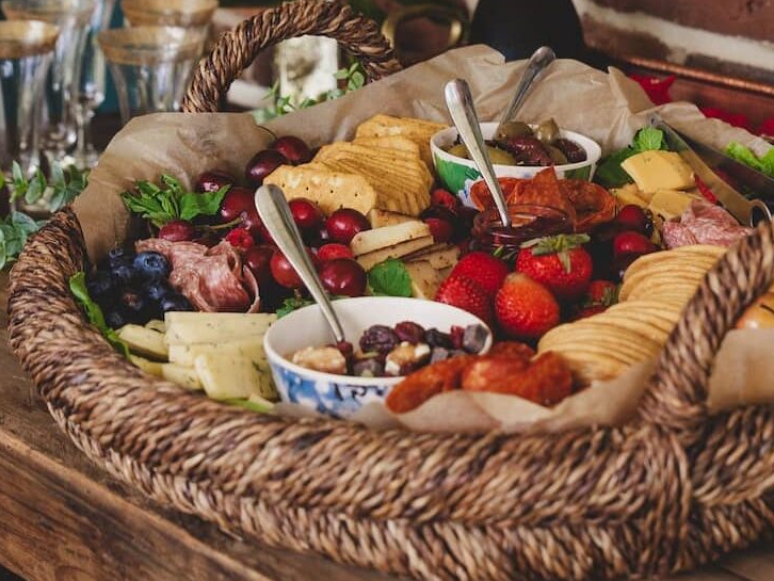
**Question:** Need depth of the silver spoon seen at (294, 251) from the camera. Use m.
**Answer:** 1.16 m

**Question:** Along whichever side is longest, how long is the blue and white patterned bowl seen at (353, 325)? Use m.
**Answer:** 0.10 m

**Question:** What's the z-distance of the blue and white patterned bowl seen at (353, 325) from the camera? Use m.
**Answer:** 1.17 m

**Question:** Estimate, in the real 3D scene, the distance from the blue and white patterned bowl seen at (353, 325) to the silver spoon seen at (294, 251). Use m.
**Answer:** 0.05 m

